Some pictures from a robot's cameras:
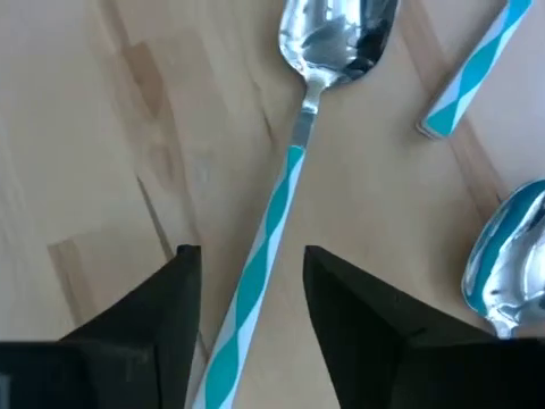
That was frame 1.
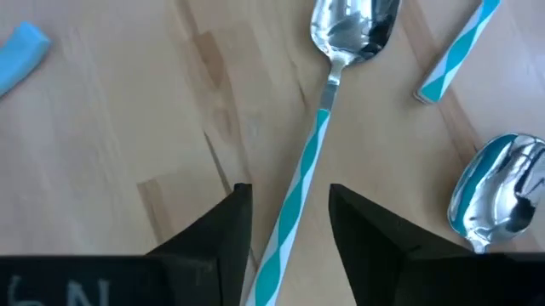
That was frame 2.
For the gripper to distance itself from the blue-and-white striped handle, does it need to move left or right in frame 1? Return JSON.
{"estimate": "left"}
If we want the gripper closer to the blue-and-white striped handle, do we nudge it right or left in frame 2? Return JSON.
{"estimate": "right"}
